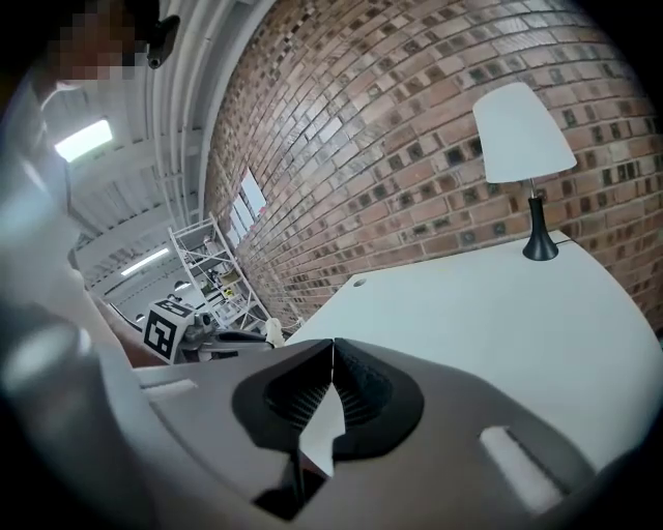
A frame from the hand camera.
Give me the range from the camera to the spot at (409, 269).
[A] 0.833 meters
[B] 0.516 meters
B
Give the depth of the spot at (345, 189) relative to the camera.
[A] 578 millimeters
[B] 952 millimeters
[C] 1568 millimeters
A
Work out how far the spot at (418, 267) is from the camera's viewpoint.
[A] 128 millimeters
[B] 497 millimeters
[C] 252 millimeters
B
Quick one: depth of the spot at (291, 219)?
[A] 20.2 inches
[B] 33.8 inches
B
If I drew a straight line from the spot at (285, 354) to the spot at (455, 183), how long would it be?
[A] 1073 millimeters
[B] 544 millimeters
B
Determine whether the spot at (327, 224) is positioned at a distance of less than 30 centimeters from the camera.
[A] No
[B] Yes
A
